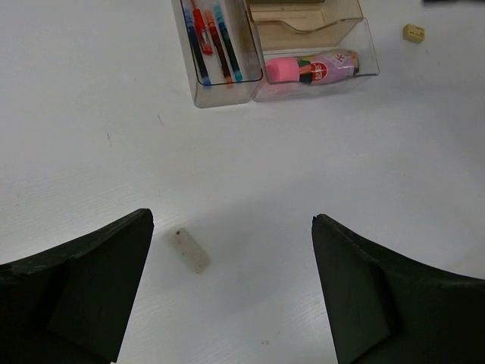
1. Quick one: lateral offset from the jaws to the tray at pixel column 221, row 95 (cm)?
2.1 centimeters left
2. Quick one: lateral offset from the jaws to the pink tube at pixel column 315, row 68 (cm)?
9.7 centimeters right
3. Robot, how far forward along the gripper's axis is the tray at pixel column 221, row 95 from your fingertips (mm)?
232 millimeters
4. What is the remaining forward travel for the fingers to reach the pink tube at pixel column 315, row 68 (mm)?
279 millimeters
